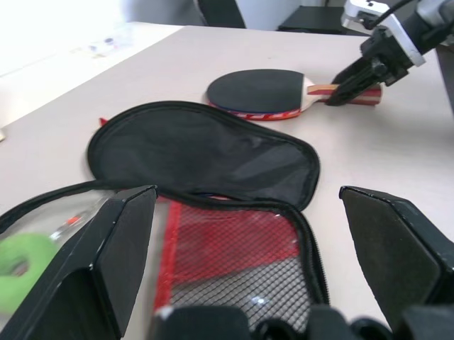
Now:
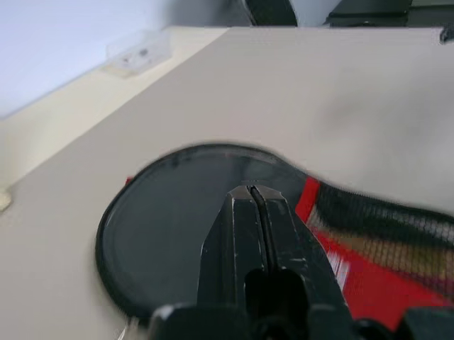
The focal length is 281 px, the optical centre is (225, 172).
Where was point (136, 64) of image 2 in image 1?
[103, 49]
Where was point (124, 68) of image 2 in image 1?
[92, 51]
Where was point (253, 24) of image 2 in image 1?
[205, 24]
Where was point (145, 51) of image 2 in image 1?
[111, 39]
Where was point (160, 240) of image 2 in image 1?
[131, 149]
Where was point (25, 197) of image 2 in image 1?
[17, 136]
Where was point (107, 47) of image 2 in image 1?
[75, 33]
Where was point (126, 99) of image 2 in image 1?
[96, 73]
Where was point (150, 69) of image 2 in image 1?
[116, 53]
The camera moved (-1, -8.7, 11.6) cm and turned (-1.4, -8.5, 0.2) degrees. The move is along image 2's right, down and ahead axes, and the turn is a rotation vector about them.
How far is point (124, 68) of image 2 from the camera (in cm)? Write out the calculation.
Match in image 1: (92, 51)
Lens distortion: small
Without the rotation = (92, 51) rotated by (1.4, 8.5, -0.2) degrees = (139, 50)
Disparity in y = 50 − 68 = -18 px
Pixels from centre = 50 − 172 = -122 px
Depth = (focal length × move down − pixels from centre × move ahead) / disparity = (281 × (-8.7) − (-122) × 11.6) / (-18) = (-2444.7 − (-1415.2)) / (-18) = -1029.5 / (-18) = 57.2 cm
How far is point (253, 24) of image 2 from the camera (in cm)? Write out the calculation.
Match in image 1: (205, 24)
Lens distortion: small
Without the rotation = (205, 24) rotated by (1.4, 8.5, -0.2) degrees = (246, 15)
Disparity in y = 15 − 24 = -9 px, too small to triangulate
Depth ≈ 73.6 cm
